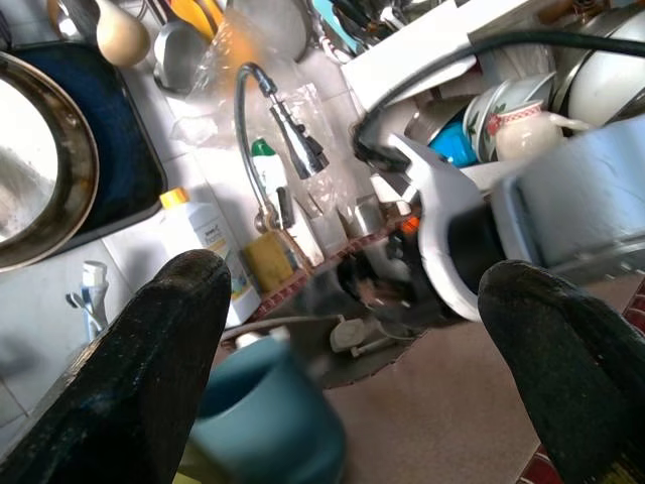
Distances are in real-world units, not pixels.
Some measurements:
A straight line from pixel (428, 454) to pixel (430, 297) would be 13.6 centimeters long.
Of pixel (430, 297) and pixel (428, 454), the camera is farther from pixel (428, 454).
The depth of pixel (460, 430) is 27.2 centimeters.
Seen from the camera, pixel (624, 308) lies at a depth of 31.5 centimeters.
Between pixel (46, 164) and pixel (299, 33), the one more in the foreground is pixel (46, 164).
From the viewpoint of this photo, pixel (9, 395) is 53.9 centimeters away.
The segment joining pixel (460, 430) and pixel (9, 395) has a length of 58.1 centimeters.
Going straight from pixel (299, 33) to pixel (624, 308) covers 70.7 centimeters.
